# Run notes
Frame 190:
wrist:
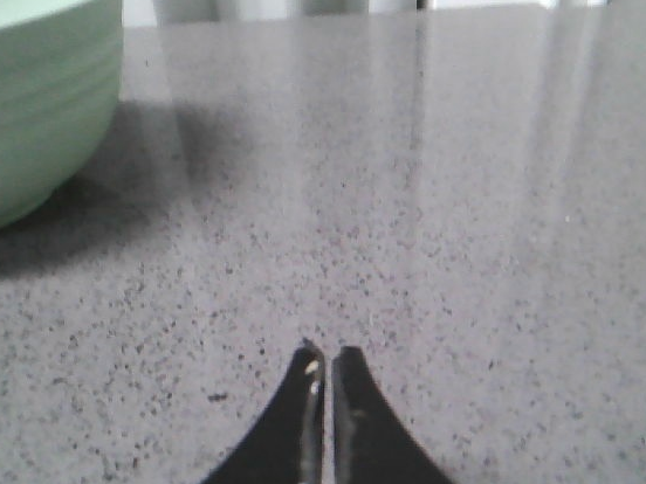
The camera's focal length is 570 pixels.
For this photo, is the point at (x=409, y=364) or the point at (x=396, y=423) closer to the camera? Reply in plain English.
The point at (x=396, y=423) is nearer the lens.
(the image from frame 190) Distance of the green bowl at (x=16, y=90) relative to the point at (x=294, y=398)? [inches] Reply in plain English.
Straight line: 7.0 inches.
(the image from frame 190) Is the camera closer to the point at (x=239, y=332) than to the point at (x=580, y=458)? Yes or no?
No.
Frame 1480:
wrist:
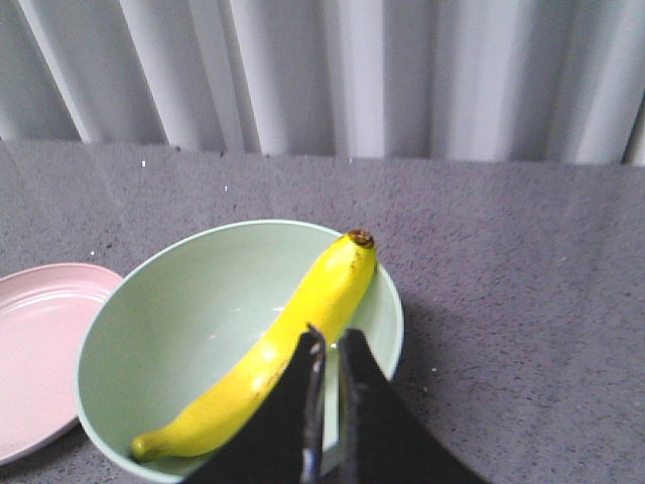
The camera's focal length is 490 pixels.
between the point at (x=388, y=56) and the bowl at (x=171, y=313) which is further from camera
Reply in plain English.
I think the point at (x=388, y=56).
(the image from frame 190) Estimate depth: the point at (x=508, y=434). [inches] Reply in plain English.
6.7 inches.
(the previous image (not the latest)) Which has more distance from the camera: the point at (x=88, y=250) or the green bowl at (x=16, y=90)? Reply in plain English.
That's the point at (x=88, y=250).
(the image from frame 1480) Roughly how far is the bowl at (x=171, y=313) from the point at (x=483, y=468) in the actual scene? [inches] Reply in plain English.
My estimate is 9.4 inches.
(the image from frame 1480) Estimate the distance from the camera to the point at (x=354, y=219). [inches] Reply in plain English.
It's 20.6 inches away.
